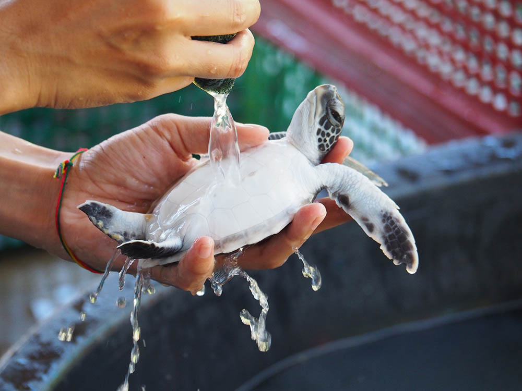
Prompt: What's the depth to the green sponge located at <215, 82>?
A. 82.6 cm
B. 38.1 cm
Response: B

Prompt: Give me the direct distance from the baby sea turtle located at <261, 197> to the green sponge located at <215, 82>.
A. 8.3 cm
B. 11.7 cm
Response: A

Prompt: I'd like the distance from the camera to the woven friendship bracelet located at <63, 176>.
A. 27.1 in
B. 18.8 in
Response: B

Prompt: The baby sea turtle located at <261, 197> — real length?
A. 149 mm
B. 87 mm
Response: A

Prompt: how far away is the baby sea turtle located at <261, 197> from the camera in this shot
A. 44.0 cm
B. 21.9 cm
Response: A

